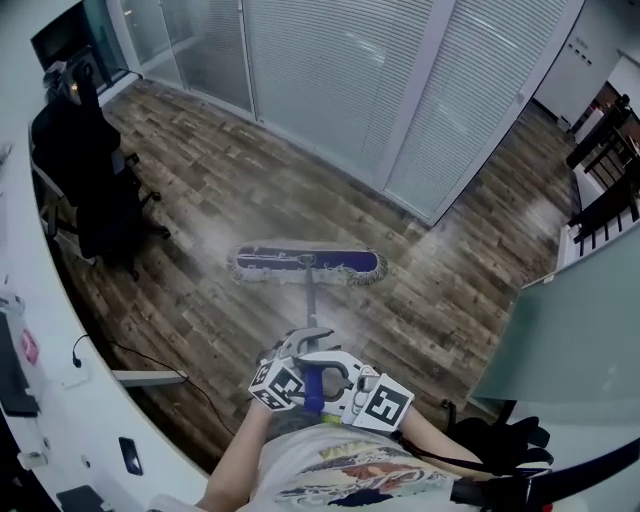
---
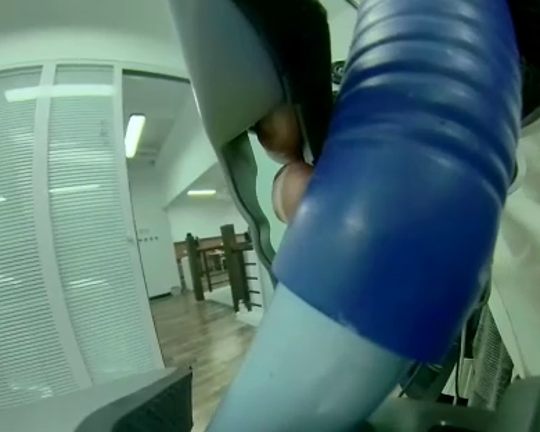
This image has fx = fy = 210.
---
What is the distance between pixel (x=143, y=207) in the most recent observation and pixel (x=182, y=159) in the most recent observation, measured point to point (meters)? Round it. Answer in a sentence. My estimate is 1.7 m.
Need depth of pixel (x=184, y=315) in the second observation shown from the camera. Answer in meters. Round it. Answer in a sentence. That's 3.1 m.
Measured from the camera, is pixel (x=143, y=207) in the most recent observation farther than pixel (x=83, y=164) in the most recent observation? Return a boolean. True
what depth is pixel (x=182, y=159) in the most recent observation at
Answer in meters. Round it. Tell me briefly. Roughly 3.9 m.
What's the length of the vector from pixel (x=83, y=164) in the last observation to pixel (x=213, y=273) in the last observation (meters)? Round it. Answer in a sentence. My estimate is 4.1 m.
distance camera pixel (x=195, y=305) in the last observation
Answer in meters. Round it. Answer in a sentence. It's 3.6 m away.
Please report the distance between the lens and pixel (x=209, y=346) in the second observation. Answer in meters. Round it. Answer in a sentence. The camera is 1.9 m from pixel (x=209, y=346) in the second observation.
